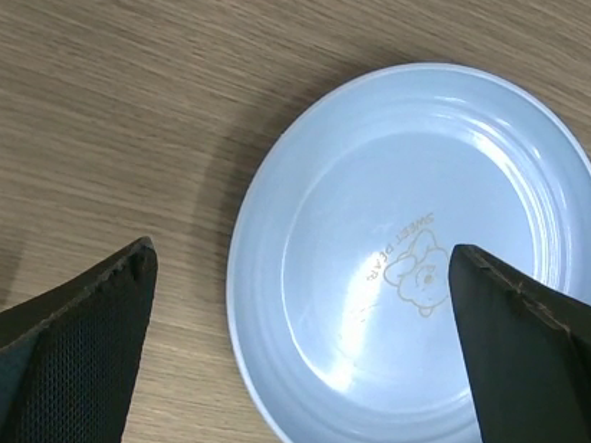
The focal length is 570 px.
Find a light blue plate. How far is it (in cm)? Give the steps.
Position in the image: (420, 160)
Edge pixels: (283, 440), (535, 99)
Span in the image = sqrt((535 - 283)^2 + (440 - 99)^2) = 424 px
Physical span ≈ 19.2 cm
Distance = focal length * physical span / span in the image = 570 * 19.2 / 424 = 25.8 cm
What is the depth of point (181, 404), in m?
0.252
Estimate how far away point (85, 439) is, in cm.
10.3
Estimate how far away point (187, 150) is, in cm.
24.8
